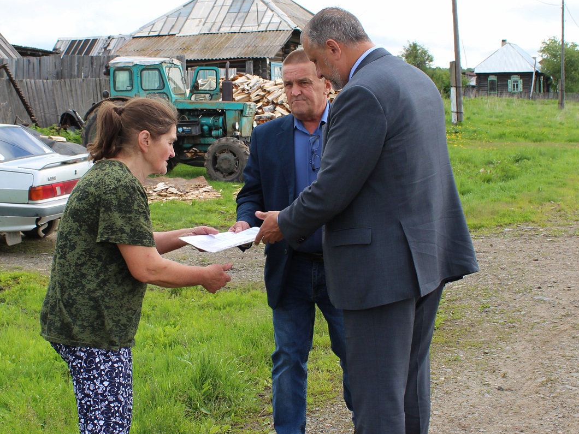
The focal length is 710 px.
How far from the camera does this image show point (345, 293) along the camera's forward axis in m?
2.74

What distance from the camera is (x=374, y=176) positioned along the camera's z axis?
8.92ft

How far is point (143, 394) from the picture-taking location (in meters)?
4.19

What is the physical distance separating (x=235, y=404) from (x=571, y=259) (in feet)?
16.8

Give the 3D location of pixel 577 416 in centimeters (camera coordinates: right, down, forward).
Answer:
(158, 110, 405)

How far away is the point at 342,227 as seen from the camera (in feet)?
9.10

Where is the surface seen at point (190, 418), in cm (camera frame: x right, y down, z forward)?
(-57, 116, 405)

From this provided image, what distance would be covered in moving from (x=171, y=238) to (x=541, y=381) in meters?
2.79

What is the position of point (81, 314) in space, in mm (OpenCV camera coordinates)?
(-750, 350, 2502)

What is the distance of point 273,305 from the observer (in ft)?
11.5

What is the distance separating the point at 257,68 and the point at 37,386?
2417cm

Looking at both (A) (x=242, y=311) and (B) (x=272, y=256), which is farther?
(A) (x=242, y=311)

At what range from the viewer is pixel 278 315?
352 centimetres

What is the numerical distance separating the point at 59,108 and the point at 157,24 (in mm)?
9832

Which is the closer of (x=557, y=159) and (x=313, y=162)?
(x=313, y=162)

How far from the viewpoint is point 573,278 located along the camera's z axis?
7193mm

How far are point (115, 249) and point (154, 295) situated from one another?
14.6ft

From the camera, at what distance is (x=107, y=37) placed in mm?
33473

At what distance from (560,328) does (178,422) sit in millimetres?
3237

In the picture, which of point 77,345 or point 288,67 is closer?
point 77,345

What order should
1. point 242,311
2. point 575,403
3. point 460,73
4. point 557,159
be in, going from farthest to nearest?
1. point 460,73
2. point 557,159
3. point 242,311
4. point 575,403

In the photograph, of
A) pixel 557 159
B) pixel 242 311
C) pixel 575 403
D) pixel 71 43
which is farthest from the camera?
pixel 71 43

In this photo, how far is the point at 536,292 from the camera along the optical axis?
22.1 feet
